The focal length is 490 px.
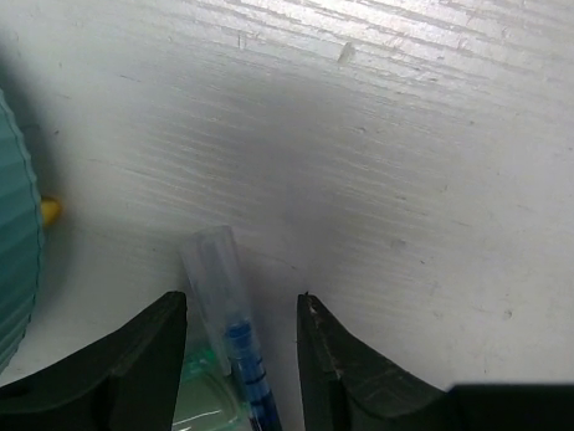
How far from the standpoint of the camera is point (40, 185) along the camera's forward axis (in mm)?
145

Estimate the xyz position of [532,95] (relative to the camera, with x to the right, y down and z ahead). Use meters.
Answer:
(0.065, -0.032, 0.135)

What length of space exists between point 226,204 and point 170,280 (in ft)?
0.102

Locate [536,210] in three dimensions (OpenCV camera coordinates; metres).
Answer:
(0.071, -0.001, 0.144)

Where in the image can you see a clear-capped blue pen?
(262, 419)

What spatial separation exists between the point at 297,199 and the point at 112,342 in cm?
6.8

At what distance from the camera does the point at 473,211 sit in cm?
14.4

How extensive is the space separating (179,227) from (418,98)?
7.7 cm

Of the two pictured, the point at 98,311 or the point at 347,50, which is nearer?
the point at 347,50

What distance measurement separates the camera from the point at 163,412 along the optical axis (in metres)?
0.109

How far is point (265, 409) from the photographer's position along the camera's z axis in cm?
15.7

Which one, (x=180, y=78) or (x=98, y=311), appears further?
(x=98, y=311)

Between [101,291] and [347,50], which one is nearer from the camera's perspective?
[347,50]

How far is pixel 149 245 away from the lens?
5.88 inches

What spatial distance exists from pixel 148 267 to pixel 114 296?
0.052 feet

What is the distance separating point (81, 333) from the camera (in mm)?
158

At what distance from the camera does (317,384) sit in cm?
8.8

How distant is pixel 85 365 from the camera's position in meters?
0.085
